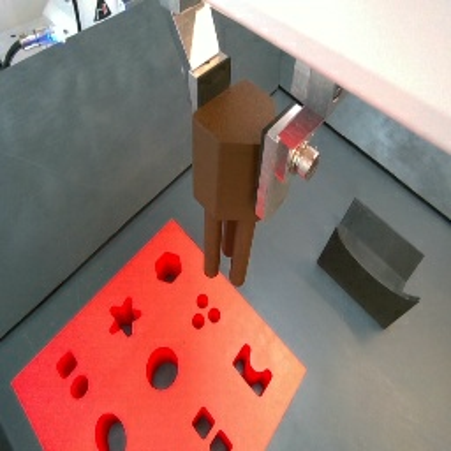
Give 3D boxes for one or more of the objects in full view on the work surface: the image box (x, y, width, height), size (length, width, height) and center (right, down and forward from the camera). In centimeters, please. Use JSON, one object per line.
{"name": "black curved block", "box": [317, 199, 106, 129], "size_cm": [11.7, 10.8, 6.4], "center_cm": [22.2, 3.5, 41.6]}

